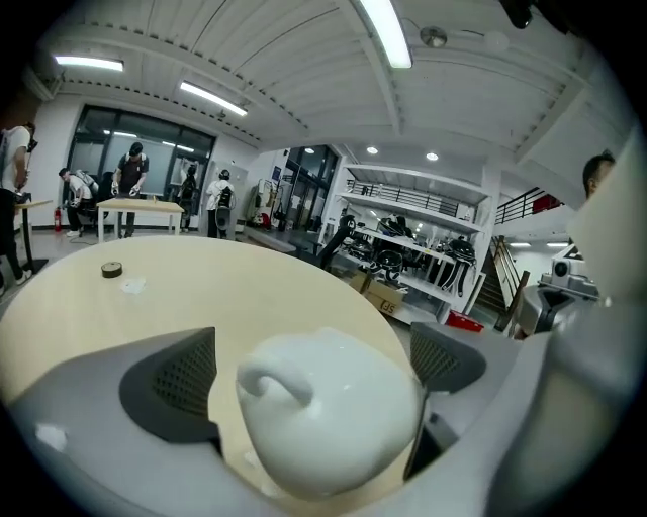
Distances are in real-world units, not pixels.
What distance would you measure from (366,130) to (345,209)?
1.63m

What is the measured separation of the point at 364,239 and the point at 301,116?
105.43 inches

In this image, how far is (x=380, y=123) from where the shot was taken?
196.1cm

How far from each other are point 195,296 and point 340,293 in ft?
1.43

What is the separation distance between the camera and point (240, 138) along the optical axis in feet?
10.50

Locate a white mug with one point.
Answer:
(334, 403)

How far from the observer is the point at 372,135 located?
2.20 meters

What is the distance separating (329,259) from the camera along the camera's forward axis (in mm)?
1691

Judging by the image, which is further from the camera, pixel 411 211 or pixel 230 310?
pixel 411 211

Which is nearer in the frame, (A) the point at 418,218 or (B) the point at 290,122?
(A) the point at 418,218

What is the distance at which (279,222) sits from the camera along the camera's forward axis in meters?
5.24

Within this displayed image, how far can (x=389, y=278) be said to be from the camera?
162.3 centimetres

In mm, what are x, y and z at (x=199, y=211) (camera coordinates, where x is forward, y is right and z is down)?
(3236, -3101, -1134)

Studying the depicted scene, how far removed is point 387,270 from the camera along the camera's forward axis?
1.68m

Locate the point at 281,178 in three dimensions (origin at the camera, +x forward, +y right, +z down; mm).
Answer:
(4780, -1315, -2644)

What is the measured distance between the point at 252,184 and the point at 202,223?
1810 mm

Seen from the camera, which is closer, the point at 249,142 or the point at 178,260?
the point at 178,260

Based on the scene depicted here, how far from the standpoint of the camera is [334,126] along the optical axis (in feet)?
8.06
